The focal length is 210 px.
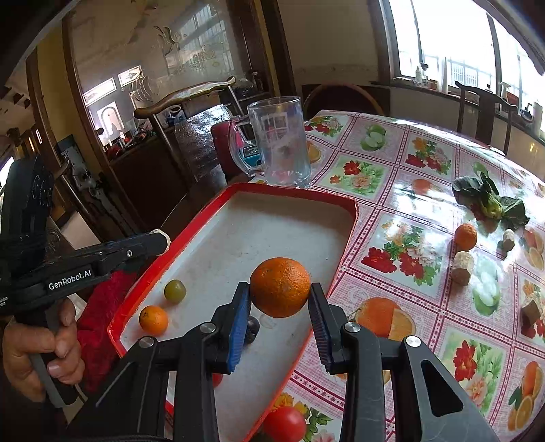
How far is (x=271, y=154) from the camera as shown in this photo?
0.30 metres

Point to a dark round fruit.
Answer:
(251, 329)

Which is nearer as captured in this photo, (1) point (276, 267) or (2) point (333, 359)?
(2) point (333, 359)

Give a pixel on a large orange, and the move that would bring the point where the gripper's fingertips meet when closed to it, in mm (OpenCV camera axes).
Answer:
(279, 286), offset (0, -10, -25)

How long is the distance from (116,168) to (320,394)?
3.977ft

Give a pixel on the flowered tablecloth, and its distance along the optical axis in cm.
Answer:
(392, 177), 31.5 cm

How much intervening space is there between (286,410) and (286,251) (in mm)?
174

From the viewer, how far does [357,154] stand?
1.203ft

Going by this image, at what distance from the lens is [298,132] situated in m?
0.28

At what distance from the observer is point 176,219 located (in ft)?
1.35

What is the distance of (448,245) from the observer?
0.665 feet

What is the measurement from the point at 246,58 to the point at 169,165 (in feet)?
3.40

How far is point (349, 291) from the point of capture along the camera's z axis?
0.651 ft

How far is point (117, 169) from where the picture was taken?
2.701ft

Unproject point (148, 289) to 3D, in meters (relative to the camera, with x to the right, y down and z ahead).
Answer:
(-0.167, 0.072, 0.226)

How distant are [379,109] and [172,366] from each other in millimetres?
1734

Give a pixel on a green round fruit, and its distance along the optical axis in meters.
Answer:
(174, 291), 0.211 meters

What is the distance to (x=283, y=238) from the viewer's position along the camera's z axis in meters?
0.26

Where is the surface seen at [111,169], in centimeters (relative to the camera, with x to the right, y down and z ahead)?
(-86.3, -33.8, 79.7)

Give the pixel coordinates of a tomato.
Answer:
[284,424]

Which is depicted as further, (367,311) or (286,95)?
(286,95)
